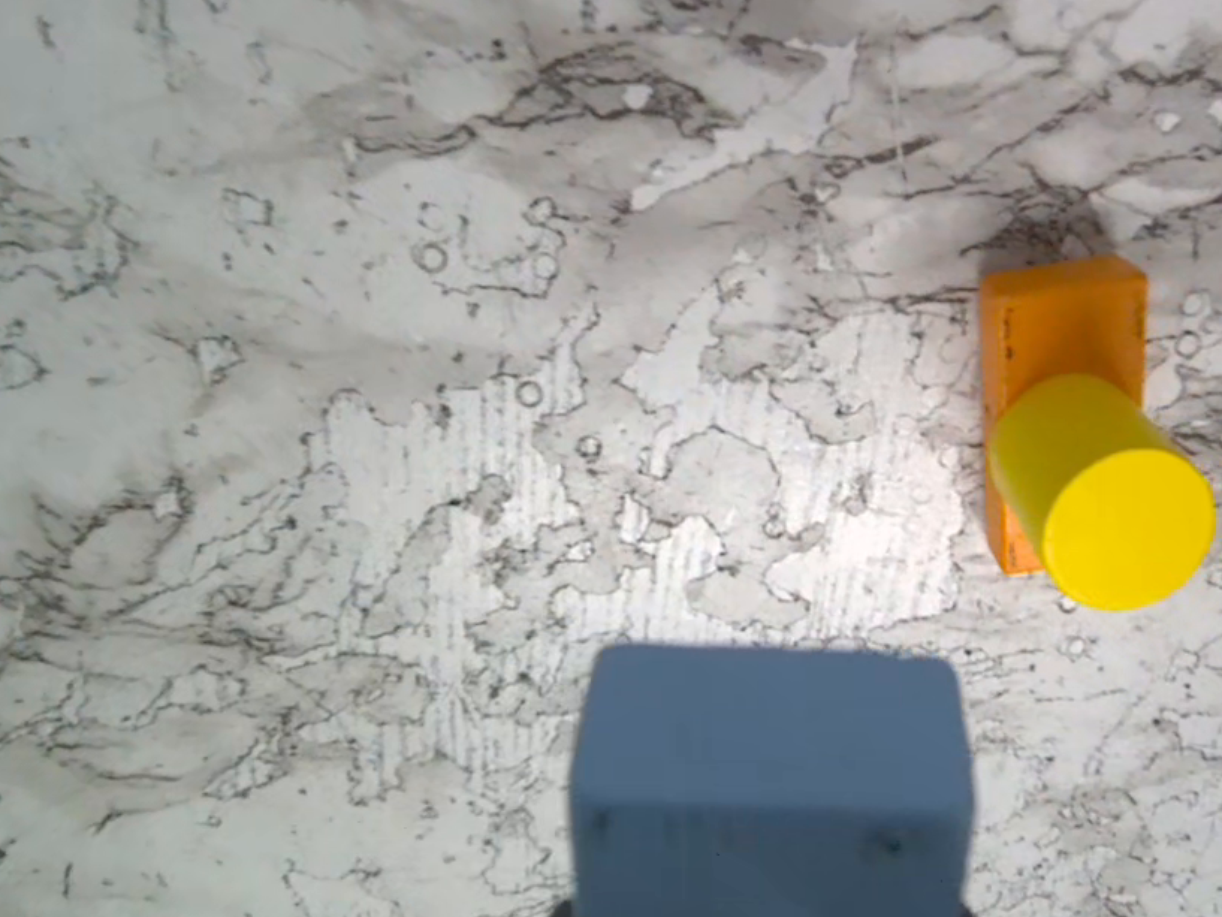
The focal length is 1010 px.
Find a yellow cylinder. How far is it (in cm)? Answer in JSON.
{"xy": [1115, 507], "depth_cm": 16.8}
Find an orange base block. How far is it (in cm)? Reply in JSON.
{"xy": [1064, 314], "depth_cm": 18.7}
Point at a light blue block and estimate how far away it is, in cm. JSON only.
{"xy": [765, 769], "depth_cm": 7.1}
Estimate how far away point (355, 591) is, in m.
0.214
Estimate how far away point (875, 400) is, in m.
0.207
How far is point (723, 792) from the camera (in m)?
0.070
